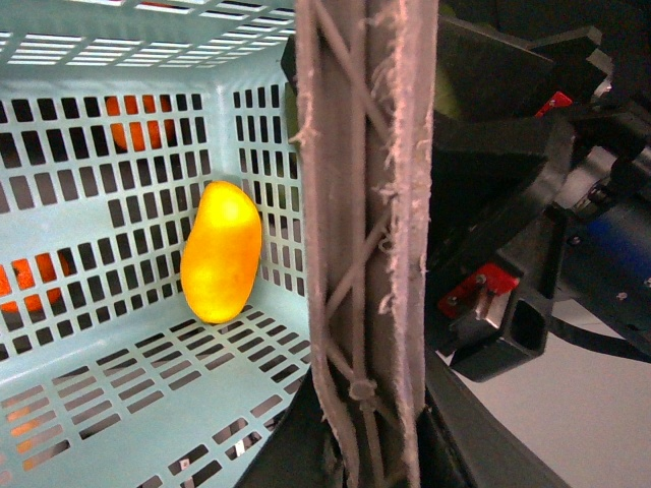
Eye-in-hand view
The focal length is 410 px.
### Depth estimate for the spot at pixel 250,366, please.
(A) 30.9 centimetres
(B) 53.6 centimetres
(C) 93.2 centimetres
A

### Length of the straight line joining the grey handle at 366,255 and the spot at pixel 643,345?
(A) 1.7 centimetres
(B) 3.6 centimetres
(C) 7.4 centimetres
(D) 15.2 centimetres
D

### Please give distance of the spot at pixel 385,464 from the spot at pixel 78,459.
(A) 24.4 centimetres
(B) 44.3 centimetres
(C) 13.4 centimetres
A

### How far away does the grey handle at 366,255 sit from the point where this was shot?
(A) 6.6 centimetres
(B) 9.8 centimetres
A

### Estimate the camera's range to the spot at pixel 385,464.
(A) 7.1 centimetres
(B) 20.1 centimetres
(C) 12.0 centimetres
A

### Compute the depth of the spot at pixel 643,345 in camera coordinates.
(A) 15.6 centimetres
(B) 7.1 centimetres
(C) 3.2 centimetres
A

